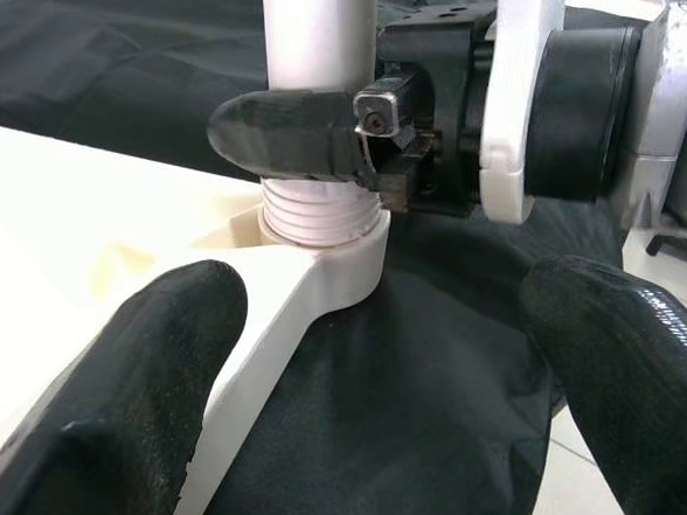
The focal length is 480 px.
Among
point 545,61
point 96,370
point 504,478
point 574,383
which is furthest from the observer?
point 504,478

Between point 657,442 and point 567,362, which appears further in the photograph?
point 567,362

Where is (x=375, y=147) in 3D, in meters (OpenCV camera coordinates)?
(0.008, -0.028, 0.120)

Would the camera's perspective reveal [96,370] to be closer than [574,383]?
Yes

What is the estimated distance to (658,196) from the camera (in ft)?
0.342

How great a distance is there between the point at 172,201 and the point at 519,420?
0.164 meters

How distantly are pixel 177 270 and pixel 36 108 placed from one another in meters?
0.289

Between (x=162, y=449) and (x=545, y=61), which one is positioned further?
(x=545, y=61)

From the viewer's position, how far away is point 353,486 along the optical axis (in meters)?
0.149

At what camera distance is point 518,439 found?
16.2cm

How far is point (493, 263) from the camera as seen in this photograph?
0.739 ft

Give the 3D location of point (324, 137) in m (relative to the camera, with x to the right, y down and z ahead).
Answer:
(-0.005, -0.032, 0.125)

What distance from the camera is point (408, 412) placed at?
17.0 centimetres

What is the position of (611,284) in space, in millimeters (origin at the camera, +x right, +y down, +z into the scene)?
(43, 4, 75)

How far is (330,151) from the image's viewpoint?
12.6 cm

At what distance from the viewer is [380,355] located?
0.621ft

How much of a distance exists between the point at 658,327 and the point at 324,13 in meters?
0.112

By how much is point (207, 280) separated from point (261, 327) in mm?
64

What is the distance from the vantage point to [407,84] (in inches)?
4.38

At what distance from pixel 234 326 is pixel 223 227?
0.108m

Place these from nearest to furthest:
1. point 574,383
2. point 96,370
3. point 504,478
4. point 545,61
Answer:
point 96,370 → point 574,383 → point 545,61 → point 504,478

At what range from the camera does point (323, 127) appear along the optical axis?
0.406 feet

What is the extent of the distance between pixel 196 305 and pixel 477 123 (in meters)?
0.077
